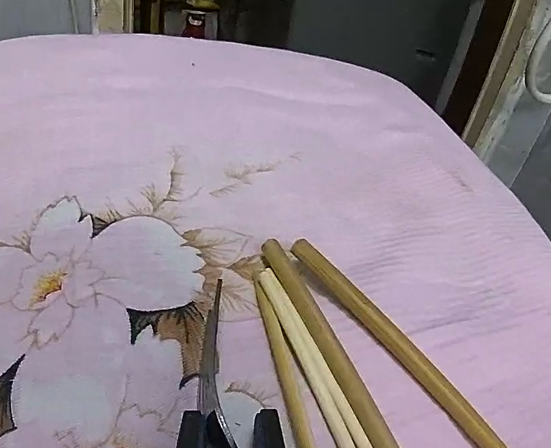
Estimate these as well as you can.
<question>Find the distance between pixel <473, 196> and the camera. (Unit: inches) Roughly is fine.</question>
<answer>10</answer>
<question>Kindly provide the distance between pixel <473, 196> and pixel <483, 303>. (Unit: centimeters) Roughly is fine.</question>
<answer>9</answer>
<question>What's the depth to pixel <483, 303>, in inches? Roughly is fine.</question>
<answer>7</answer>
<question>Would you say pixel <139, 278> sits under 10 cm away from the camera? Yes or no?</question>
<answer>no</answer>
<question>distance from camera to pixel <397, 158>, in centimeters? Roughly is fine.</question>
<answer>26</answer>
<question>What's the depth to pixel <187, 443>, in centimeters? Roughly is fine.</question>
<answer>9</answer>
